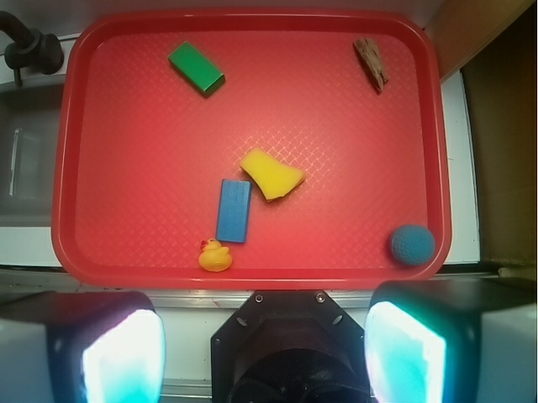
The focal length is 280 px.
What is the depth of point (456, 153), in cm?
31.3
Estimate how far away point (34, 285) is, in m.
0.313
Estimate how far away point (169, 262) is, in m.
0.298
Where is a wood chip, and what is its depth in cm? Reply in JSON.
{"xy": [371, 64], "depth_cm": 30.3}
